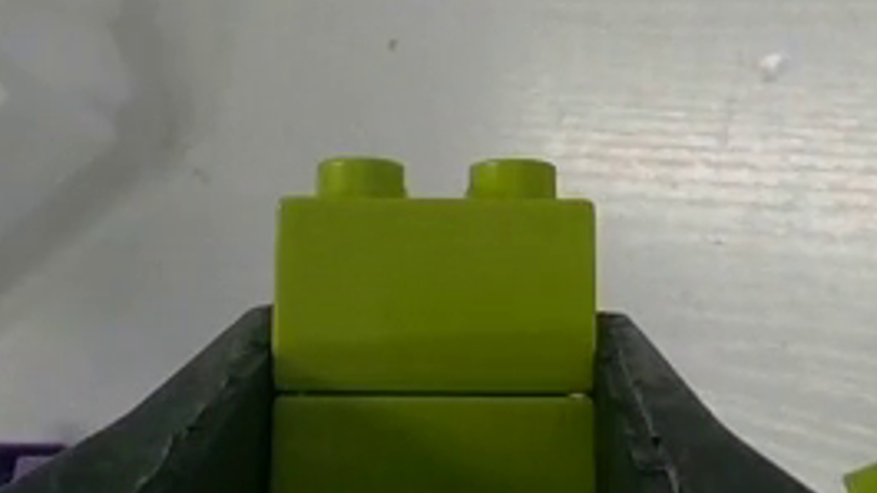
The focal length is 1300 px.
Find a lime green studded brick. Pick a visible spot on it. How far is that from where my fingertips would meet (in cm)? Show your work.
Where the fingertips would meet: pixel (438, 346), depth ≈ 14.9 cm
Lime green studded brick: pixel (405, 292), depth ≈ 12.8 cm
Ahead = object depth − fingertip depth = 12.8 − 14.9 = -2.1 cm
Right of the fingertips ≈ -0.2 cm
Down from the fingertips ≈ -0.8 cm
Distance = √(ahead² + right² + down²) = √((-2.1)² + (-0.2)² + (-0.8)²) = 2.3 cm
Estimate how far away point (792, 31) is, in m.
0.283
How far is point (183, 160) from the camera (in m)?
0.388
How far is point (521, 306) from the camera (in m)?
0.128
